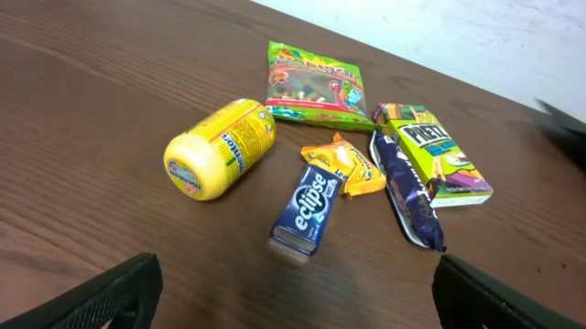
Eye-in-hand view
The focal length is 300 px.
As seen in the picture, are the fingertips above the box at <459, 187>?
No.
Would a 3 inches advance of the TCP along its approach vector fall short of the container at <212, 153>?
Yes.
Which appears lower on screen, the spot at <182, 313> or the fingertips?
The spot at <182, 313>.
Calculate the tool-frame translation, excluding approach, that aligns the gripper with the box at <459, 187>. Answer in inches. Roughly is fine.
7 to the right, 3 down
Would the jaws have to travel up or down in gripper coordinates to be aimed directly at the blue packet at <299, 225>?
down
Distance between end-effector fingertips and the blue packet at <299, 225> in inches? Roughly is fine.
6
